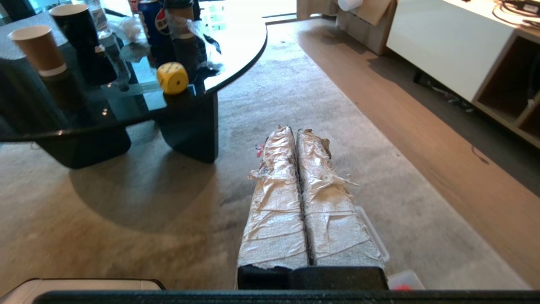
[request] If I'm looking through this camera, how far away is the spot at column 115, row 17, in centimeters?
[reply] 92.6
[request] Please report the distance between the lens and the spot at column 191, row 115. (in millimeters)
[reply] 873
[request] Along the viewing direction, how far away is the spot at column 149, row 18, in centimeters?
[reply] 70.5
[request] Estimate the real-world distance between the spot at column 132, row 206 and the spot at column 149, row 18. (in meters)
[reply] 0.586
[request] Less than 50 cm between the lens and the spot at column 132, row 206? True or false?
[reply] false
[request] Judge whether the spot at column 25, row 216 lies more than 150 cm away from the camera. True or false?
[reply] false
